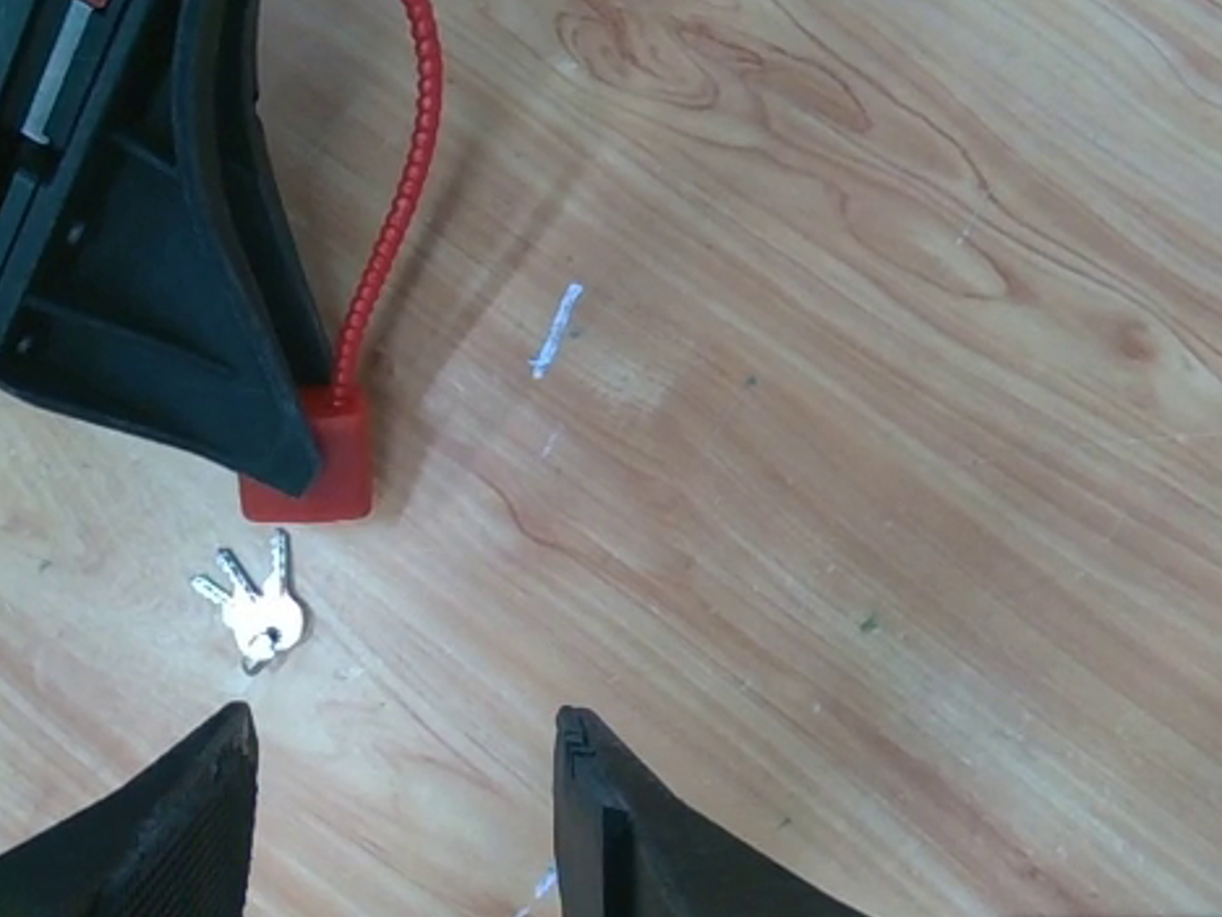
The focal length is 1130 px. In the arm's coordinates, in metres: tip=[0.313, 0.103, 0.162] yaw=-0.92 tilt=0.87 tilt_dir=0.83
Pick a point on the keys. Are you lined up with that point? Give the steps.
Keys: at (254, 607)
Spot straight below the gripper: (554, 654)
Error right in the image ≈ -0.084 m
Error up in the image ≈ 0.012 m
Image right, in the arm's axes = (cos(yaw), sin(yaw)) = (cos(-0.92), sin(-0.92)) = (0.606, -0.796)
Image up, in the arm's axes = (-sin(yaw), cos(yaw)) = (0.796, 0.606)
Move = error right × image right + error up × image up = -0.084 × (0.606, -0.796) + 0.012 × (0.796, 0.606) = (-0.041, 0.074) m
Goal = tip + move = (0.313, 0.103) + (-0.041, 0.074) = (0.272, 0.177) m
Length of the move = √((-0.041)² + 0.074²) = 0.085 m
Lined up (within 0.02 m)? 0.085 ≥ 0.02, so no
